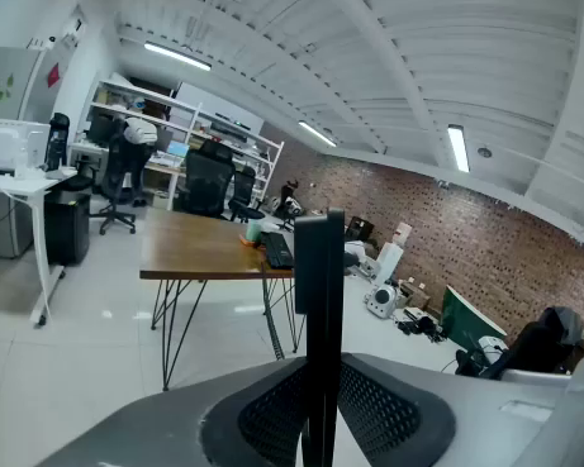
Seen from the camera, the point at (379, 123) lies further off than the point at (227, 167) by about 1.15 m.
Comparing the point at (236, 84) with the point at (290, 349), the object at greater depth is the point at (236, 84).
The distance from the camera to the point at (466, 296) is 2.15 m.
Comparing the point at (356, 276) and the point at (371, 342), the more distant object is the point at (356, 276).
